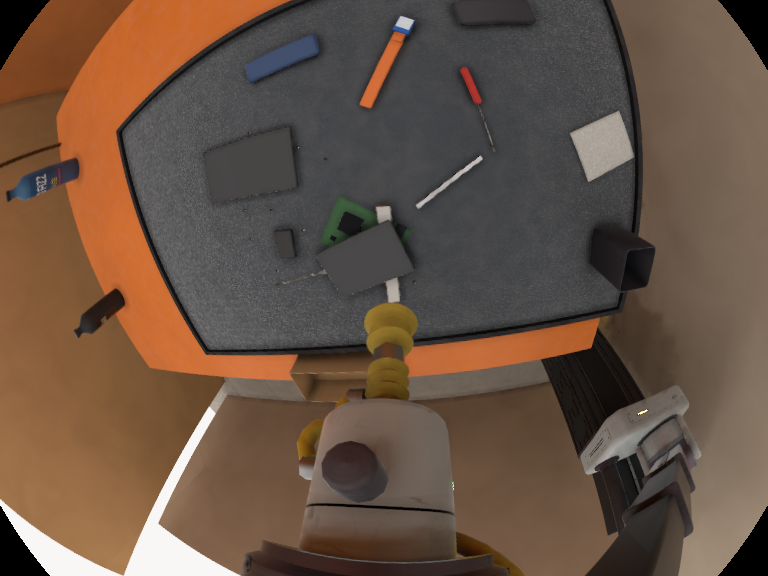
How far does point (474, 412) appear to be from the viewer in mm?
1709

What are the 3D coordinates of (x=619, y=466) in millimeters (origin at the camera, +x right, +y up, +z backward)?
(770, -584, -478)

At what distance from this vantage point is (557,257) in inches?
19.69

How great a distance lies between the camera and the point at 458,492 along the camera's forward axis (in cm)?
121.6

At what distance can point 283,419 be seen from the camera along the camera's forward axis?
77.85 inches

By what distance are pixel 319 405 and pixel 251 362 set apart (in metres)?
1.467

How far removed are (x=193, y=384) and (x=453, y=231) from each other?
2410 millimetres

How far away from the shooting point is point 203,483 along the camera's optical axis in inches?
54.68

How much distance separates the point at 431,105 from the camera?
1.285 feet

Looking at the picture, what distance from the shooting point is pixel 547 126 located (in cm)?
37.3

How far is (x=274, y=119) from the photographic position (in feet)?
1.392

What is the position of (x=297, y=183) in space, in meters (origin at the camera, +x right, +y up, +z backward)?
(-0.173, 0.209, -0.484)

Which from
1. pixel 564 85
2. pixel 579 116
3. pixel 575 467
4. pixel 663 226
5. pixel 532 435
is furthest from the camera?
pixel 532 435

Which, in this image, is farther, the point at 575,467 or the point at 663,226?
the point at 575,467

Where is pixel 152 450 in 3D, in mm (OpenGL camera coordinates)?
(-1736, -1218, -1178)

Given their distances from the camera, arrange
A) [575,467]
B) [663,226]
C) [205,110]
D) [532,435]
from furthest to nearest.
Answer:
1. [532,435]
2. [575,467]
3. [663,226]
4. [205,110]

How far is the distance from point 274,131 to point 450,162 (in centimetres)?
34.7

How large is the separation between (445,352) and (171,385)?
2164 mm

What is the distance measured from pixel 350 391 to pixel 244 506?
214.1 cm

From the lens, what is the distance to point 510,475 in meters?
1.211

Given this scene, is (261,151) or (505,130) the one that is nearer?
(505,130)

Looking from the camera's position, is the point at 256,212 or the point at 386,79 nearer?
the point at 386,79

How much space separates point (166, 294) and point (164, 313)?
0.115 meters
